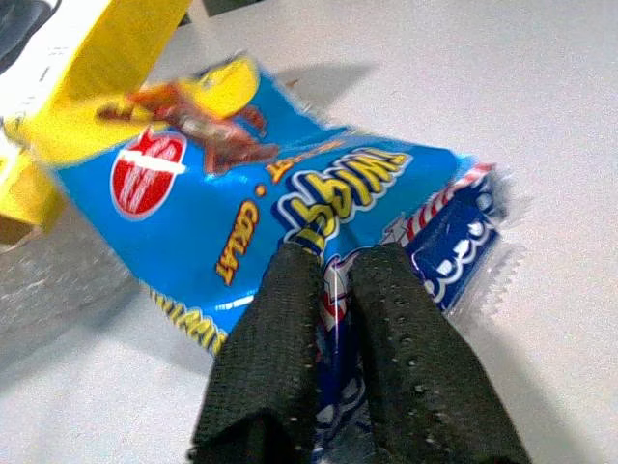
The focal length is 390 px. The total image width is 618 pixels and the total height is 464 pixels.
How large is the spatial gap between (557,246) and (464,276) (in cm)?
3.8

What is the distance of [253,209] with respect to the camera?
0.101 metres

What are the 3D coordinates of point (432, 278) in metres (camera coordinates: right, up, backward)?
(0.037, -0.015, -0.117)

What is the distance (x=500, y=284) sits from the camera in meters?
0.129

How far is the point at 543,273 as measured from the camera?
0.128 m

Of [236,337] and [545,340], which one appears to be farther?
[545,340]

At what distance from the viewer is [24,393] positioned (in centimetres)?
16.1

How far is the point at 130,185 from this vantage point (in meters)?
0.115

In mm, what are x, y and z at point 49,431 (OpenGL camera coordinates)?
(-95, -74, -142)

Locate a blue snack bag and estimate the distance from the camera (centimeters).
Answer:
(241, 203), 10.2 centimeters

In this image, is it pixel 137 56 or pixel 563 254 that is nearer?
pixel 563 254

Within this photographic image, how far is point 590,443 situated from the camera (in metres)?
0.092

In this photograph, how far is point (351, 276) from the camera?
0.081m

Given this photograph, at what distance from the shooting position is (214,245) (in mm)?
107

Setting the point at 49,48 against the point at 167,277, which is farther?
the point at 49,48

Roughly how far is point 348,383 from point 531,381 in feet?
0.185

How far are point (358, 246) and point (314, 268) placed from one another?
0.022 meters

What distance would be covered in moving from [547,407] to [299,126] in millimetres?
123
